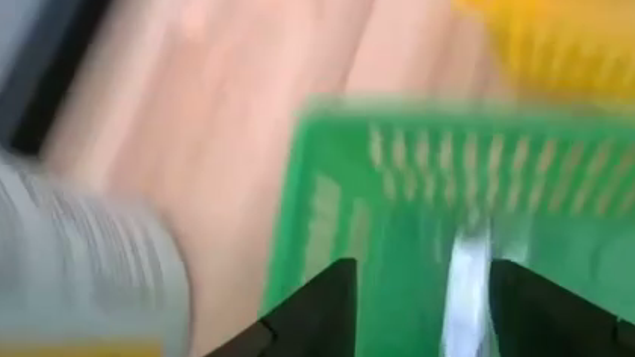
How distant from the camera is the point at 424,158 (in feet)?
0.486

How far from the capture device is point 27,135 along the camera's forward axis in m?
0.242

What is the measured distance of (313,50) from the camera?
0.716 feet

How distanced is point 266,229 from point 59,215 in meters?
0.071

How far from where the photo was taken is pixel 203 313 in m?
0.197

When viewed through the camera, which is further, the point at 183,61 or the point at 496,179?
the point at 183,61

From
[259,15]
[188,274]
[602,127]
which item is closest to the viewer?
[602,127]

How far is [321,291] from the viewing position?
0.087 meters

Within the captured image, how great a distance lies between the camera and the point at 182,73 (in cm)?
23.7

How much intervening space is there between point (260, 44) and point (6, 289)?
5.56 inches

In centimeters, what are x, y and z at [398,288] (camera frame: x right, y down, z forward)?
(2.9, 3.9, 17.2)

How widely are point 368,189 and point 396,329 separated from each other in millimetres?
50

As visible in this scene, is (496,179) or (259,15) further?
(259,15)

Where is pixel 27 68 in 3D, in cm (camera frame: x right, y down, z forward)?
(-13.0, -4.9, 24.2)

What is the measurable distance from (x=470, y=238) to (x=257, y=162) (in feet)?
0.306

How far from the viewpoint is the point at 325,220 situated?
150 mm

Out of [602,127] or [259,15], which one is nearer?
[602,127]

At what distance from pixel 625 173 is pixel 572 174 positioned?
1.4cm

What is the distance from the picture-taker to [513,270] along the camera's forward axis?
92mm

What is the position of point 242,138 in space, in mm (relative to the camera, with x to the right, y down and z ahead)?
(-31, -17, 216)

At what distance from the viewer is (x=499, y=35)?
13.8 centimetres

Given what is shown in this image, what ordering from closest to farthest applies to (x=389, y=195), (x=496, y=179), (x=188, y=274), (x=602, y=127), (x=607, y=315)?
(x=607, y=315) < (x=602, y=127) < (x=496, y=179) < (x=389, y=195) < (x=188, y=274)

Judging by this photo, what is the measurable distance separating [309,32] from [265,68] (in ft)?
0.083
